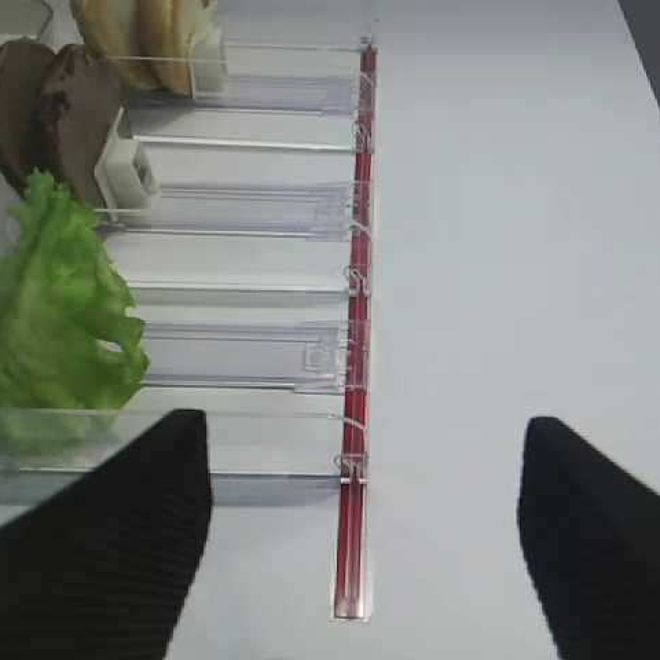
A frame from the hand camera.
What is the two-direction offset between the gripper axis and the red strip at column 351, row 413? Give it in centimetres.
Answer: left 1.0 cm / down 9.4 cm
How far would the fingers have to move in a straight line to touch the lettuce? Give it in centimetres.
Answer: 19.3 cm
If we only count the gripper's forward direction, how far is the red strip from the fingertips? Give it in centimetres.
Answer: 17.2 cm
